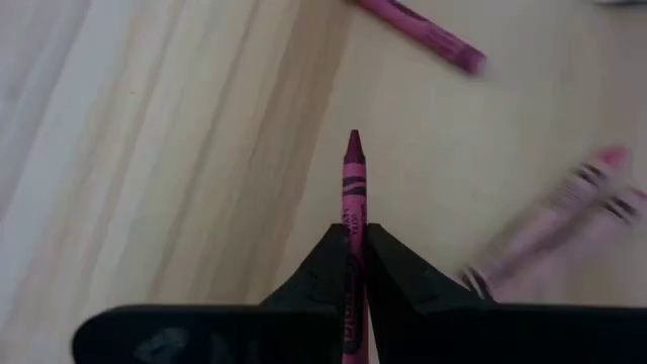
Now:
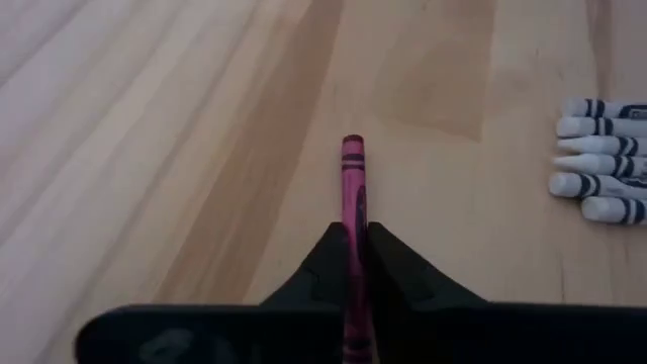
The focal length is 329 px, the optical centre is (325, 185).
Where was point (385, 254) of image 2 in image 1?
on the gripper
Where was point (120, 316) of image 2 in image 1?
on the gripper
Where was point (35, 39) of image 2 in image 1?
out of view
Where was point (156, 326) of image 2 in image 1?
on the gripper
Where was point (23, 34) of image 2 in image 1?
out of view
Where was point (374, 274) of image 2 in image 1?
on the gripper
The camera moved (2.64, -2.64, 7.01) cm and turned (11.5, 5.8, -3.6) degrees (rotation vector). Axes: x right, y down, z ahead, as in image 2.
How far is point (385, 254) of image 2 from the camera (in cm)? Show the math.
In image 1: it moves with the camera, so can't triangulate
Estimated depth ≈ 7.9 cm
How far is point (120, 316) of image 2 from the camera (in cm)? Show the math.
In image 1: it moves with the camera, so can't triangulate
Estimated depth ≈ 3.5 cm
